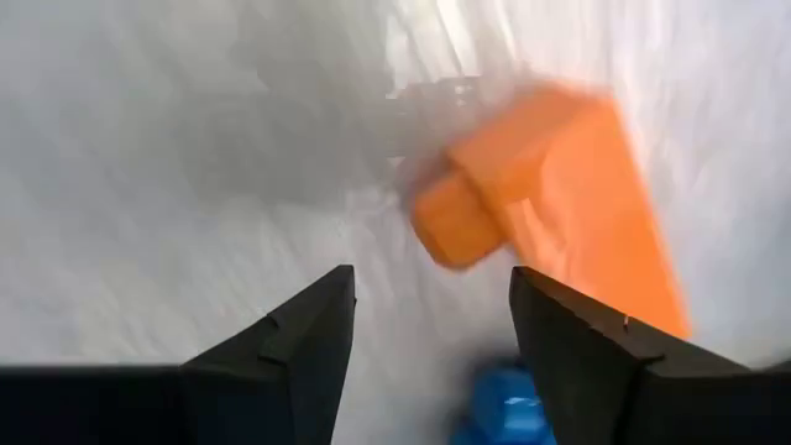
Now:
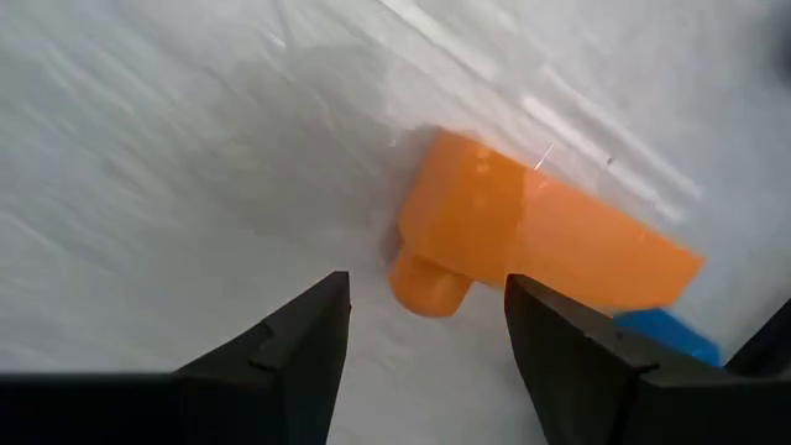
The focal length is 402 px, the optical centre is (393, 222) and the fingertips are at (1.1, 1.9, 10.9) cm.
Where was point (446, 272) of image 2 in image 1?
[486, 213]
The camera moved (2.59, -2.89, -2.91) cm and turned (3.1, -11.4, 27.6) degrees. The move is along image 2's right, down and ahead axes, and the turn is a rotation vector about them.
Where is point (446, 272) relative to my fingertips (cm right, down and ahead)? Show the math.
Match in image 1: (486, 213)
Lens distortion: small
Without the rotation = (486, 213) rotated by (-3.1, 11.4, -27.6) degrees = (561, 170)
Shift in x = 561 - 446 = 115 px
Pixels from centre = 561 - 393 = 168 px
Depth = (focal length × move right - pixels from centre × move ahead) / shift = (402 × 2.59 - 168 × (-2.91)) / 115 = (1041.18 - (-488.88)) / 115 = 1530.06 / 115 = 13.3 cm
Right of the camera = (x - centre x) × depth / focal length = (446 - 393) × 13.3 / 402 = 1.8 cm
Down from the camera = (y - centre y) × depth / focal length = (272 - 222) × 13.3 / 402 = 1.7 cm
From the fingertips = (right, down, depth) - fingertips = (1.8, 1.7, 13.3) - (1.1, 1.9, 10.9) = (0.7, -0.2, 2.4) cm
Between the fingers? no
